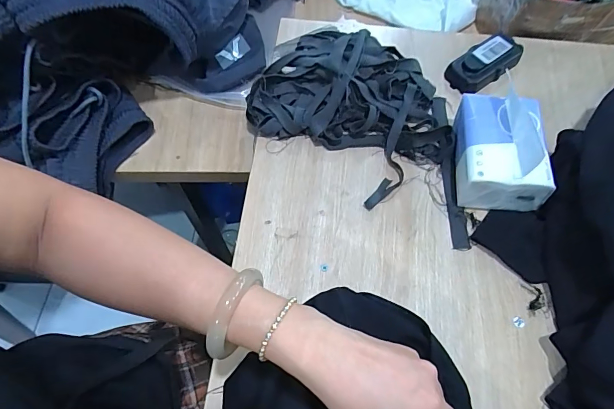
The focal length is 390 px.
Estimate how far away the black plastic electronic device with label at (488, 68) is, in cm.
50.8
